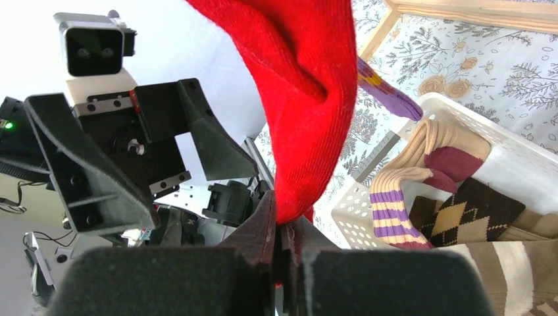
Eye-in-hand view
Ranking point 95,152 and point 449,83 by depth, the farther comes out as point 449,83.
Straight-line distance, point 449,83 to point 466,16: 10 cm.
As the crow flies, point 462,99 to point 507,176 is 13 cm.
Measured from the camera, the closer of point 139,201 and point 381,58 is point 139,201.
The segment joining point 381,58 and point 95,152 has a length of 50 cm.
In terms of distance to the camera, between point 507,176 and point 466,16 the larger belongs to point 466,16.
